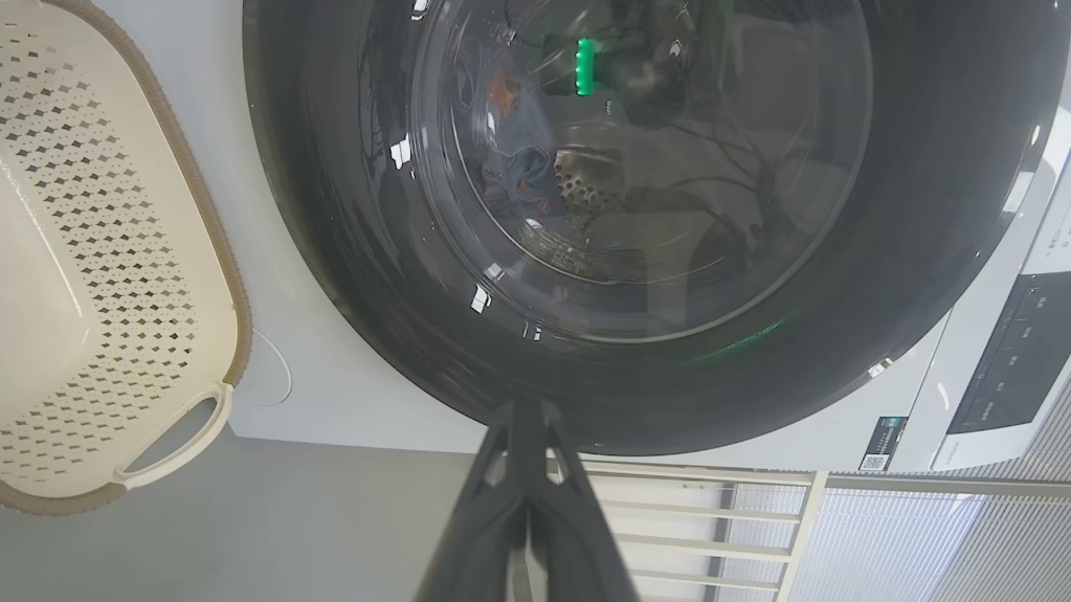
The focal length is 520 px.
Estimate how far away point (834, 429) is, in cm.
41.7
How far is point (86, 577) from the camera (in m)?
0.408
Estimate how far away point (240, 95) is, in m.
0.355
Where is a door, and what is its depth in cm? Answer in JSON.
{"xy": [918, 232], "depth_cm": 29.8}
